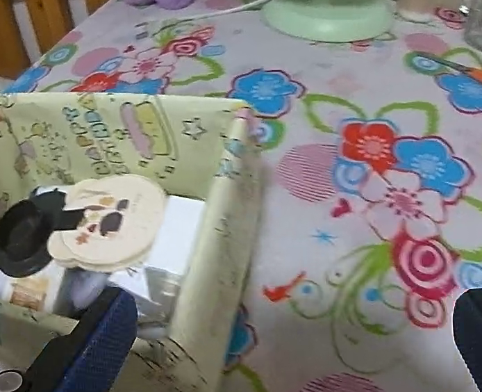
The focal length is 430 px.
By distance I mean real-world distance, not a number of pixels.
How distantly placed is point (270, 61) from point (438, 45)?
214mm

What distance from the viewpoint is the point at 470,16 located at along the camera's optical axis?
0.450 meters

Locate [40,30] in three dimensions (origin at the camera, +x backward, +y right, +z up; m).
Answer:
(-0.764, -0.420, 0.329)

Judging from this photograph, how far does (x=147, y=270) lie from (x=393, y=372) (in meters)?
0.148

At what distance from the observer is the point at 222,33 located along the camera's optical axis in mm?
508

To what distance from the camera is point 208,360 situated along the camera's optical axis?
0.178 meters

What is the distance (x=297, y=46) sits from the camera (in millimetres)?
471

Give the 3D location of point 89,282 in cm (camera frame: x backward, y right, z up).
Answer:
(-24.1, -9.1, -5.2)

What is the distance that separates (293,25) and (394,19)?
0.149m

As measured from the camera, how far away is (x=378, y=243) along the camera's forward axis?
0.923 feet

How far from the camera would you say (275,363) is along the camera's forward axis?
232mm

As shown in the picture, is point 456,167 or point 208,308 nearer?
point 208,308

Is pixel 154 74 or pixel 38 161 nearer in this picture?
pixel 38 161

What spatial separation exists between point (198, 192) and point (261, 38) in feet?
0.917

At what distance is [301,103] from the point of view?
0.394 metres

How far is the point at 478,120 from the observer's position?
0.364 meters

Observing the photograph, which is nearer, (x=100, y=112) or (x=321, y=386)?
(x=321, y=386)
